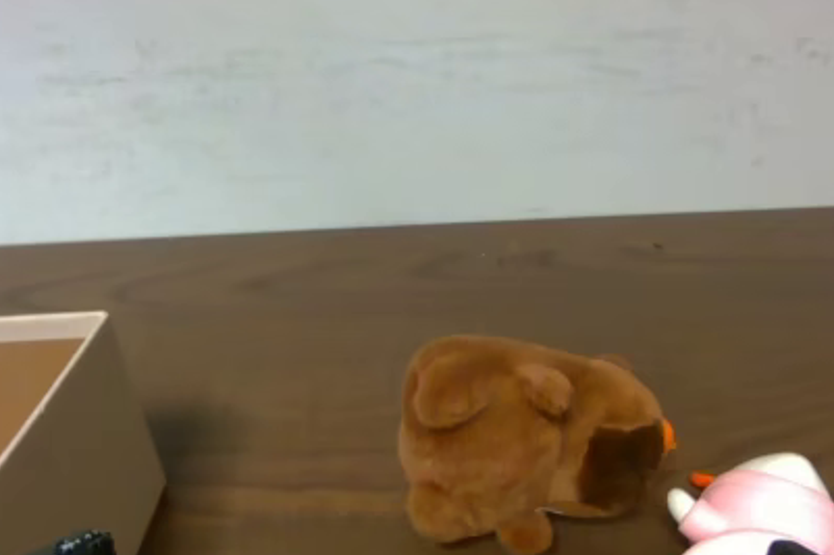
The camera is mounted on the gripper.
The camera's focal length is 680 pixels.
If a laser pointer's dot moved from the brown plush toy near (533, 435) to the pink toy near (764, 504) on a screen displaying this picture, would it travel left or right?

right

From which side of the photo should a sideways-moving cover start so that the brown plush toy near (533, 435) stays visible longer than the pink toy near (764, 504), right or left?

right

